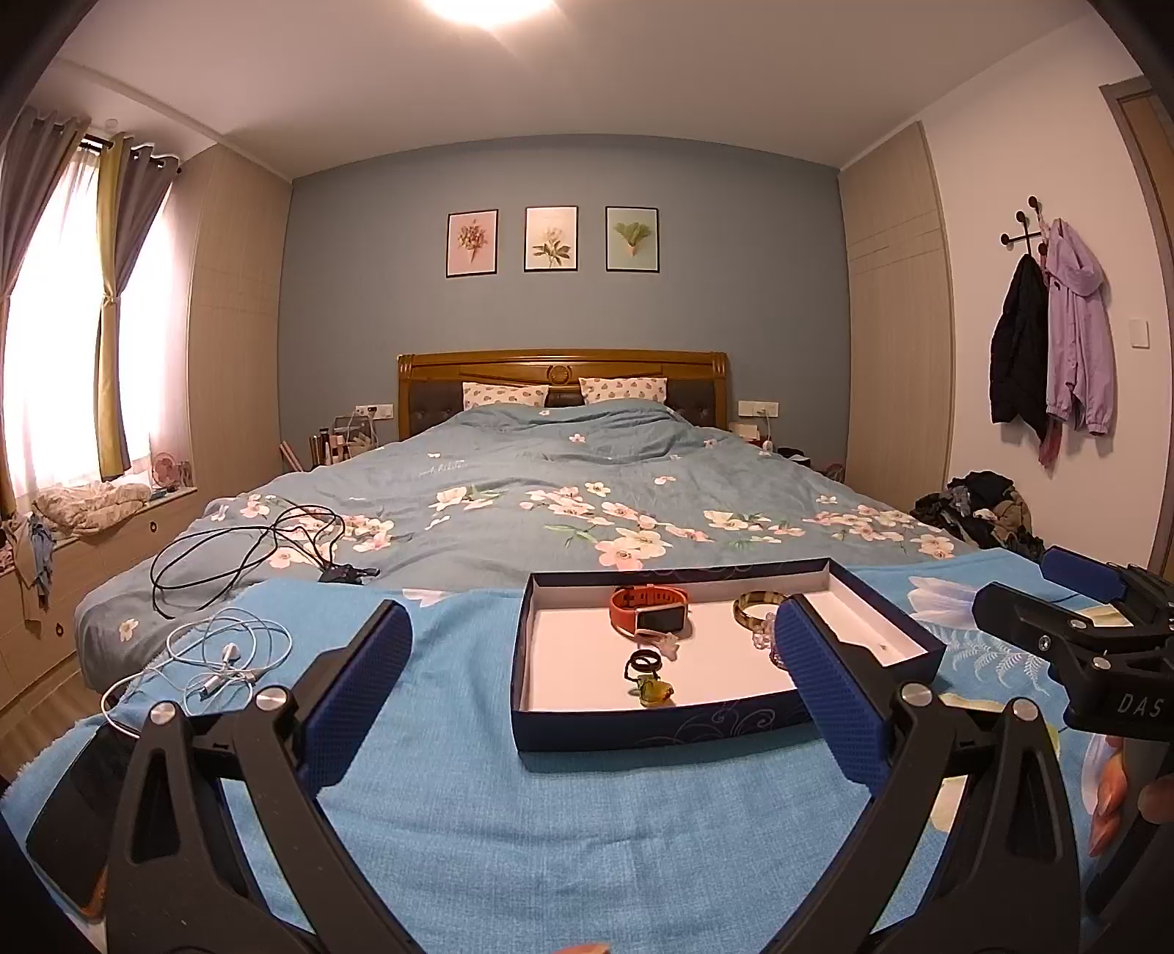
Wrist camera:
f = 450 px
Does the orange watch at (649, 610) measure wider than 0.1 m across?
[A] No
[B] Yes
[A] No
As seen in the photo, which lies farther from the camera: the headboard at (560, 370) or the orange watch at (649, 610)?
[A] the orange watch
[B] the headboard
[B] the headboard
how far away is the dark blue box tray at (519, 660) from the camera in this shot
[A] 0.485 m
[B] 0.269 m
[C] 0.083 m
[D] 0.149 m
[B] 0.269 m
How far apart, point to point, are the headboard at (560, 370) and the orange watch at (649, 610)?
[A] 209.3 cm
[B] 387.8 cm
[A] 209.3 cm
